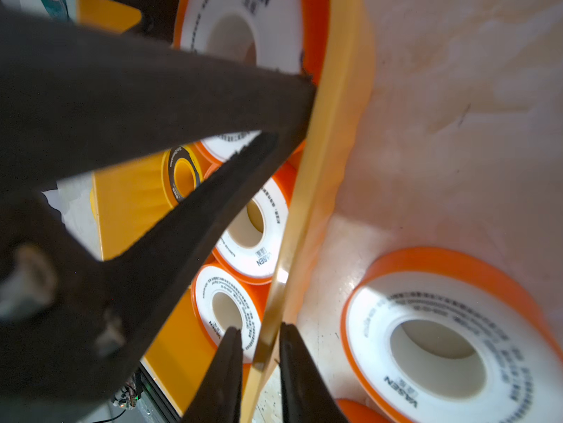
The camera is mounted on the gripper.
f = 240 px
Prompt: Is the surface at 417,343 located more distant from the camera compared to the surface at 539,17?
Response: yes

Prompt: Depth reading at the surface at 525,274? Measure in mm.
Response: around 97 mm

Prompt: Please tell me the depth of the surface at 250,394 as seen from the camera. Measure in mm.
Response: around 111 mm

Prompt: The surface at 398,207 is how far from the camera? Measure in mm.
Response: around 116 mm

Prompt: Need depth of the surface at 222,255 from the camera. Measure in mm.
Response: around 155 mm

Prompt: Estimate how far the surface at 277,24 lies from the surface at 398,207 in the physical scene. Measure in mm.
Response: around 87 mm

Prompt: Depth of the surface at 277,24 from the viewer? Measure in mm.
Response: around 75 mm

